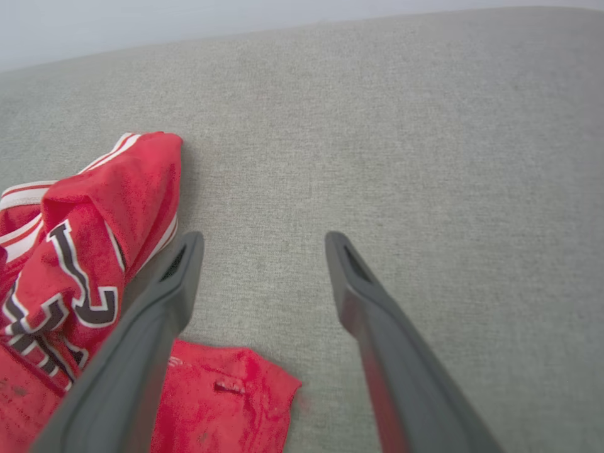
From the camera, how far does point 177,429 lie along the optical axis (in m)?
0.156

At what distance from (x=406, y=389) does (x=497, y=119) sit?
0.805 ft

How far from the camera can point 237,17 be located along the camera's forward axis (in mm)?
486

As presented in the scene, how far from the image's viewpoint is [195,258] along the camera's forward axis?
0.301 ft

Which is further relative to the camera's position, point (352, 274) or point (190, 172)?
point (190, 172)

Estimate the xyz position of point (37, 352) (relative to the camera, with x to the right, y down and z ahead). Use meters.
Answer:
(-0.121, 0.058, 0.123)

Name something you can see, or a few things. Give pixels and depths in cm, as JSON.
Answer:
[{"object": "garment", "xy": [67, 270], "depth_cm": 13.4}]

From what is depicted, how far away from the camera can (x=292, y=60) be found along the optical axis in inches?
11.83

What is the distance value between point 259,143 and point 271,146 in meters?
0.011

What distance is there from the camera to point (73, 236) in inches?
5.42

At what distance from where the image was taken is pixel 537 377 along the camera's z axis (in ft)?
0.556

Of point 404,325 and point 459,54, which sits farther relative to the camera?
point 459,54

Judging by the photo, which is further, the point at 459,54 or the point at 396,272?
the point at 459,54

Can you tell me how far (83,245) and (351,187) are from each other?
168 millimetres

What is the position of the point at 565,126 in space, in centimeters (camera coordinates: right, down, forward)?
(19.1, -7.3, 24.1)

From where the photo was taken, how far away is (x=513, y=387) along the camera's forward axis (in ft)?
0.551

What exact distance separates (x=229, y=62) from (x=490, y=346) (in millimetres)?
325

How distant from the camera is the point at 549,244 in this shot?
19.9 centimetres
